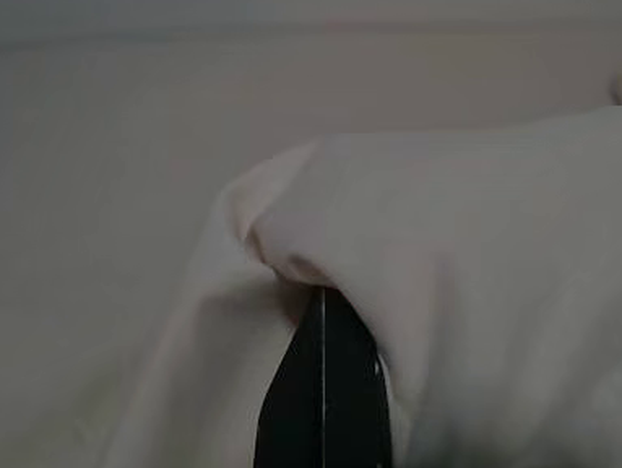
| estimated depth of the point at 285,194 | 11.8 cm |
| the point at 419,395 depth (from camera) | 7.8 cm |
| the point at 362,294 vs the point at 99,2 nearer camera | The point at 362,294 |
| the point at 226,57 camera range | 83.0 cm |
